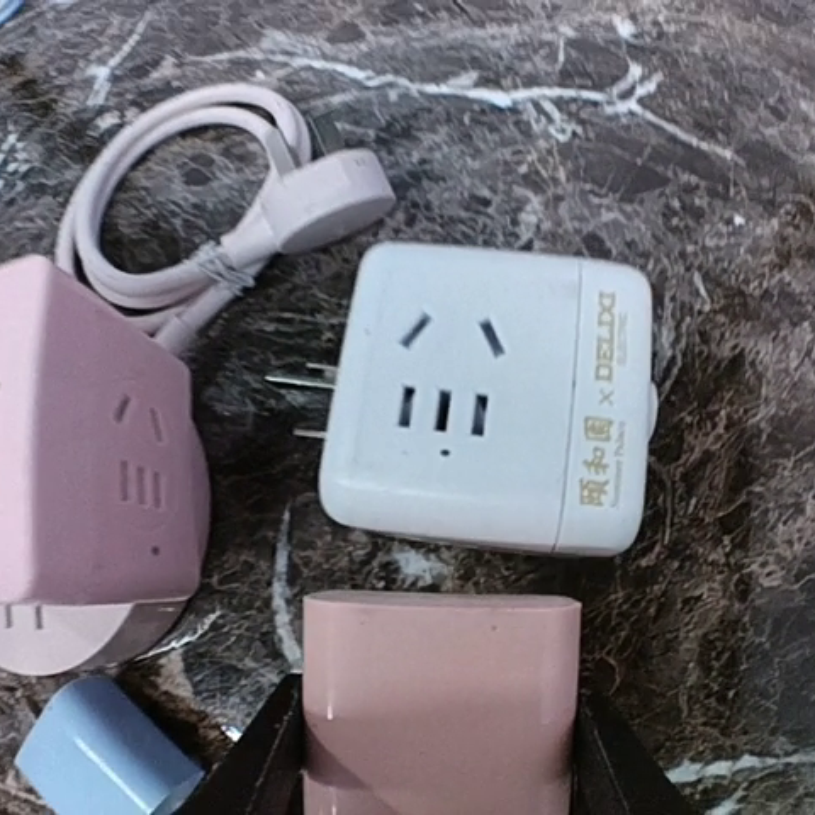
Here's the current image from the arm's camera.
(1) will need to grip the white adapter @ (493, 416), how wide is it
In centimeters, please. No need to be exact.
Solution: 6 cm
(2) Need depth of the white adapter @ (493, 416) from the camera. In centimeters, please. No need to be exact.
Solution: 10 cm
